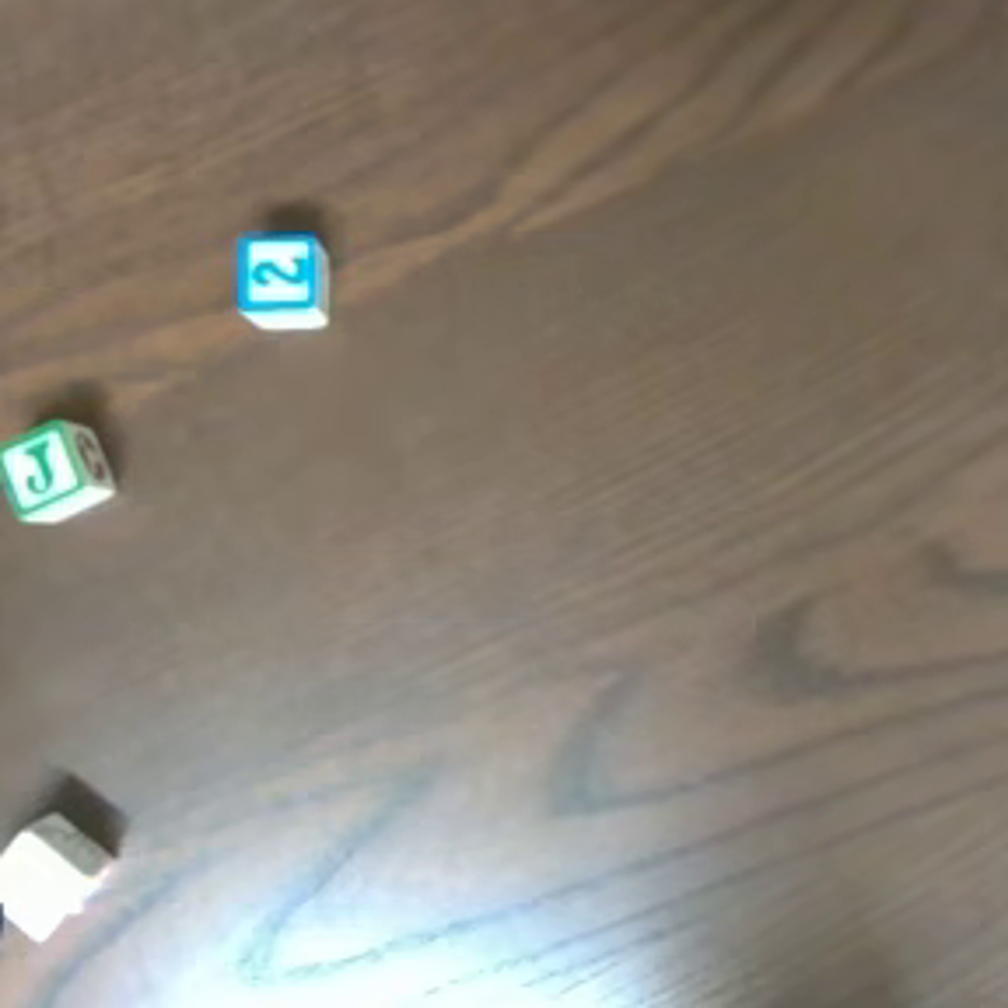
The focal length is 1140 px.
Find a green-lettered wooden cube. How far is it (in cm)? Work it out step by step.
Location: (54, 467)
Edge pixels: (7, 496), (98, 451)
Size in pixels = sqrt((98 - 7)**2 + (496 - 451)**2) = 102 px
Actual size ~ 3.7 cm
Distance from the camera = focal length * actual size / size in pixels = 1140 * 3.7 / 102 = 41.4 cm
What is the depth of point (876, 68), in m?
0.467
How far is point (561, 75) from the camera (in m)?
0.469
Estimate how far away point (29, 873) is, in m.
0.416
